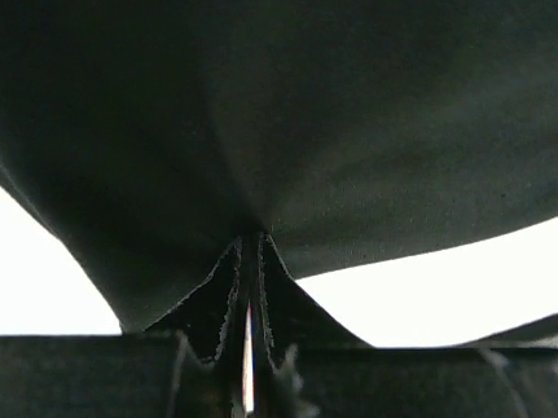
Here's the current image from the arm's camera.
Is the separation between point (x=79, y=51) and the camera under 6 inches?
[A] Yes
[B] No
A
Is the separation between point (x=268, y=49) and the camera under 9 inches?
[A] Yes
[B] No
A
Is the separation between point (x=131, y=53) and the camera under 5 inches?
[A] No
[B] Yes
B
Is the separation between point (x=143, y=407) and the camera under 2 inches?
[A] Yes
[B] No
A
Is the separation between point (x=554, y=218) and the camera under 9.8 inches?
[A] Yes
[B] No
A
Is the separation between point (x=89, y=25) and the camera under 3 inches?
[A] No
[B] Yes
A
